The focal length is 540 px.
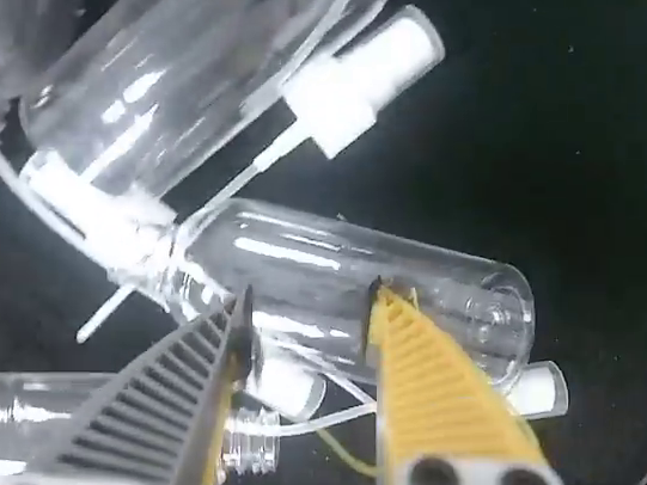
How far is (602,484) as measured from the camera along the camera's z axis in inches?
7.82

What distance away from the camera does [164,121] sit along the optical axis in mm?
144

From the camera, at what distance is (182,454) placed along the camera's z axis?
0.08m

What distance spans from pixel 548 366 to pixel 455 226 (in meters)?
0.06

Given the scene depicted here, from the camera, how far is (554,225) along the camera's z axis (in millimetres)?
171

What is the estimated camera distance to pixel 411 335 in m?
0.12

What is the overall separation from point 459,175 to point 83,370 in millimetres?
151

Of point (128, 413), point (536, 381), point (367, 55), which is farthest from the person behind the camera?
point (536, 381)

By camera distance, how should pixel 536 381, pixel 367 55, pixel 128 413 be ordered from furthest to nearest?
pixel 536 381
pixel 367 55
pixel 128 413

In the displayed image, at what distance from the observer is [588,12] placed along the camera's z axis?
15.3 cm

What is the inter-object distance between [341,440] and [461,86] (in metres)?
0.13

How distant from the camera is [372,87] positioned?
0.15m

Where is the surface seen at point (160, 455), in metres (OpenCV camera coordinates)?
(-0.025, 0.033, 0.084)

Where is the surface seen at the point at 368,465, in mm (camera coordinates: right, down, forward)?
(17, 82, 203)

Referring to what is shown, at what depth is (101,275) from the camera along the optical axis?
18.9 cm

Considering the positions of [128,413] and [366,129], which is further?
[366,129]

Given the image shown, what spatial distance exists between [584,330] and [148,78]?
0.506 feet

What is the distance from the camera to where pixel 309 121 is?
0.15 meters

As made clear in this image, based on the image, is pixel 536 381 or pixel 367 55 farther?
pixel 536 381

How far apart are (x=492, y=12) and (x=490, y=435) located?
11.8 cm

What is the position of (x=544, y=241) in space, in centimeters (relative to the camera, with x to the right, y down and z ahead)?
(6.9, 0.0, 17.3)

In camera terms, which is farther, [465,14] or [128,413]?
[465,14]

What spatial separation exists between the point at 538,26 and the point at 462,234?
64 mm
